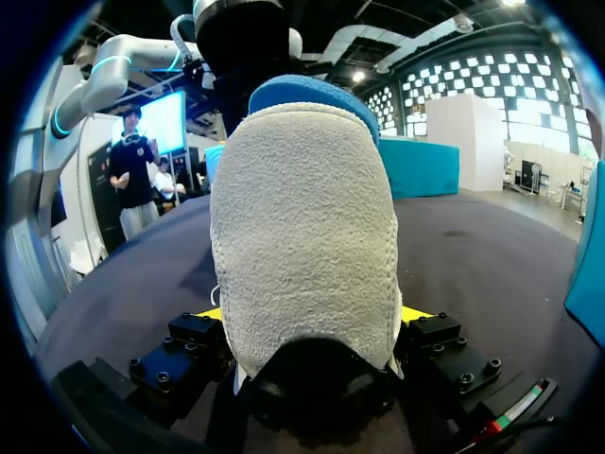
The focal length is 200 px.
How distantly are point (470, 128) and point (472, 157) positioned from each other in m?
0.721

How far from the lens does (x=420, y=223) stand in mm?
285

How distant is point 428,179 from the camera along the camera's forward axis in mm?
432

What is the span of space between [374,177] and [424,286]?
0.442ft

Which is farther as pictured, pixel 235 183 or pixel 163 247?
pixel 163 247

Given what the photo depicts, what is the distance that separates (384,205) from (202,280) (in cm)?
20.0

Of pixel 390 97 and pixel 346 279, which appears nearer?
pixel 346 279

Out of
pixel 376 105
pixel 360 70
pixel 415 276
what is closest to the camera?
pixel 415 276

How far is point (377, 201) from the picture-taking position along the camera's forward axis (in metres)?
0.062

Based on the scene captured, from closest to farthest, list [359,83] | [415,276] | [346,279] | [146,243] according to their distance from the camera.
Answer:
[346,279] < [415,276] < [146,243] < [359,83]

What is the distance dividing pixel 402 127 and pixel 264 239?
22.107 ft

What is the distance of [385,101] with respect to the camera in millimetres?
5308

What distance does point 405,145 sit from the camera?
1.258ft

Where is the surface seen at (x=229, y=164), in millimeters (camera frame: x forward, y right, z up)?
(60, -29, 23)

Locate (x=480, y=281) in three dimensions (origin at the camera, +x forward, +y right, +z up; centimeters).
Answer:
(13.8, 15.8, -4.7)

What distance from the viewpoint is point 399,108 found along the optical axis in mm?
5056

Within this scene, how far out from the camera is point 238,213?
0.195ft

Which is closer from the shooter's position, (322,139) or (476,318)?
(322,139)

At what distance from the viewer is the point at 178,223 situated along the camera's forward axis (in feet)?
1.381

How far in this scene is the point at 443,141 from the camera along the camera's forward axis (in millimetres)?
4033

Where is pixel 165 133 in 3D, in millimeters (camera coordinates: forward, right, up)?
(1378, -1488, 980)

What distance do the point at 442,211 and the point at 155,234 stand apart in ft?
2.087

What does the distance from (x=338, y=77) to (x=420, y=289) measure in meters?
7.029
